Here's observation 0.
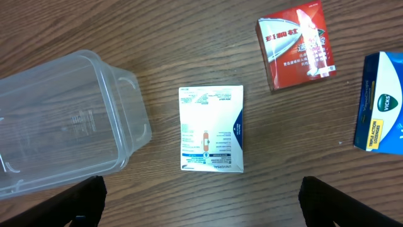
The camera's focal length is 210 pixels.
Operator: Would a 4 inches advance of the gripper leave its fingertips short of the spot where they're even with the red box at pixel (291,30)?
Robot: Yes.
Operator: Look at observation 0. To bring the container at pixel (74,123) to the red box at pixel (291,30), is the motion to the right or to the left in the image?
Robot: Right.
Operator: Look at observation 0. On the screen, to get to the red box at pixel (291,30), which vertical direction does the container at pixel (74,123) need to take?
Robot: Up.
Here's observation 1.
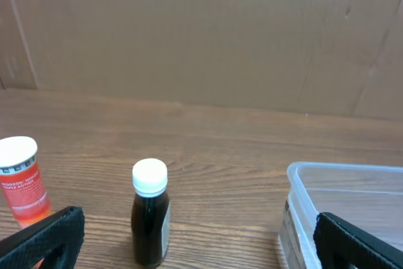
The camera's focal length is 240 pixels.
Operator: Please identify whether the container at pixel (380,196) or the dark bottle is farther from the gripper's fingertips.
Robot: The container.
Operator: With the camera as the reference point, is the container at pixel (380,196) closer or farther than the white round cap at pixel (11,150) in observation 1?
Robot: Farther.
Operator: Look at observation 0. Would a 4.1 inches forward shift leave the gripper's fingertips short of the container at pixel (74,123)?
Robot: Yes.
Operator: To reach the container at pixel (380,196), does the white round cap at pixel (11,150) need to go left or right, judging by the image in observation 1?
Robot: Right.
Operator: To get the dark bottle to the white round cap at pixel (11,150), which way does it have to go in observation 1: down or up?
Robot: Up.
